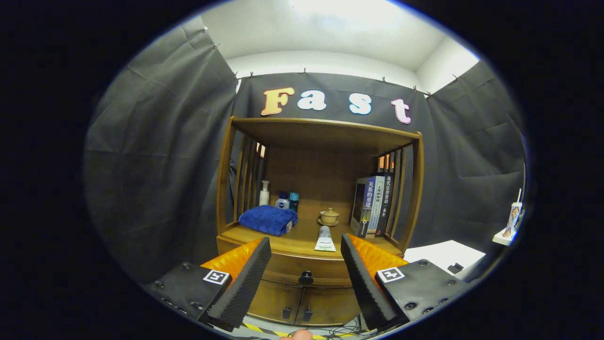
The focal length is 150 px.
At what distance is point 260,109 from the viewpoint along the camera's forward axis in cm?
135.5

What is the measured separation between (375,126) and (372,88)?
4.469 ft

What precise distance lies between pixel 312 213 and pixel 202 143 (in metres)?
0.959

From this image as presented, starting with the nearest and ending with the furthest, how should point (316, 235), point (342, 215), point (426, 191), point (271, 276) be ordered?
1. point (271, 276)
2. point (316, 235)
3. point (342, 215)
4. point (426, 191)

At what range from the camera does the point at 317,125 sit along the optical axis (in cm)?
41.9

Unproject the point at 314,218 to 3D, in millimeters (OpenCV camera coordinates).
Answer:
(44, 238, 734)

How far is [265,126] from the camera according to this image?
1.500ft

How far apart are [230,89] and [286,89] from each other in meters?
0.611

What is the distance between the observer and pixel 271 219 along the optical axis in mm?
501

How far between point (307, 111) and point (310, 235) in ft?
3.949

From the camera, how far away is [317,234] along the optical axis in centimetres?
52.9

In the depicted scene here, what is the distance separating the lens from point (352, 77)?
131.1 centimetres

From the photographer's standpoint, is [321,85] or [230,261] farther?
[321,85]

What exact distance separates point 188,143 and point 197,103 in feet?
1.227

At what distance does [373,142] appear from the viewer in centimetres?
49.9

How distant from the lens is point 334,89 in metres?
1.300

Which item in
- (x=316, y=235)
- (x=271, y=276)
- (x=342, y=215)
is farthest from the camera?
(x=342, y=215)

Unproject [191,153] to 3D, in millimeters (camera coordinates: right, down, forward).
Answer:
(-775, -176, 835)

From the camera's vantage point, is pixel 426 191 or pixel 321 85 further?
pixel 321 85

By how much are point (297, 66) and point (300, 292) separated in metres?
2.267

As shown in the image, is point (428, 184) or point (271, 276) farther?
point (428, 184)

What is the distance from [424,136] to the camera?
1.132 meters

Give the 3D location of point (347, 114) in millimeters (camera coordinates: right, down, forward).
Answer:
(373, -635, 1253)
